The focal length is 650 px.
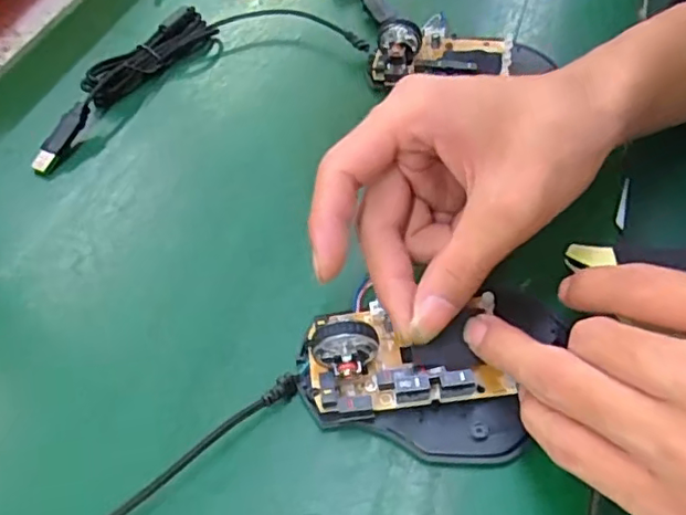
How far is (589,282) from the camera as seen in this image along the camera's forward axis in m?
0.232

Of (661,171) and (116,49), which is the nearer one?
(661,171)

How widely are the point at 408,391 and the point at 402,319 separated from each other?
0.090 feet

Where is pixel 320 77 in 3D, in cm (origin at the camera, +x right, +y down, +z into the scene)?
(-1.5, -11.7, 41.3)

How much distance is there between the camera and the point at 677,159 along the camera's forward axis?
12.81 inches

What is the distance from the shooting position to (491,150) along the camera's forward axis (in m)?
0.245

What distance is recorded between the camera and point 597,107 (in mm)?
251

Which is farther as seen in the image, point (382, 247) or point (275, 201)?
point (275, 201)

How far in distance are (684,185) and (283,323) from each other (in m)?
0.253

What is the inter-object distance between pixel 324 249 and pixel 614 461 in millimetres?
117

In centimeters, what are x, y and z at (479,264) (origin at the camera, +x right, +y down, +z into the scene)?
(5.1, 0.2, 24.7)

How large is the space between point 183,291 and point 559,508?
0.265 meters

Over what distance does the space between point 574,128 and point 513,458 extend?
0.125 metres

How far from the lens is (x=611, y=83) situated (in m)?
0.255

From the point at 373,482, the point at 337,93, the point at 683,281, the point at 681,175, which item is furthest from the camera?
the point at 337,93

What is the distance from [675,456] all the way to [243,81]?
0.326 m

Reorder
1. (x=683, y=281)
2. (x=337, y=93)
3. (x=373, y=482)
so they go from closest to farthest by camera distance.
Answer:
(x=683, y=281)
(x=373, y=482)
(x=337, y=93)

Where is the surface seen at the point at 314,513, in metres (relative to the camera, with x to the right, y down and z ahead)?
(-0.011, 0.092, 0.240)

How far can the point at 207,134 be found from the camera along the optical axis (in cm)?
40.0

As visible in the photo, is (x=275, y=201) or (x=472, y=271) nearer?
(x=472, y=271)

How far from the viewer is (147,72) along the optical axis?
39.8cm

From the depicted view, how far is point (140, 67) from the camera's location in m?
0.396

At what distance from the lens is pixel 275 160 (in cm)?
41.7
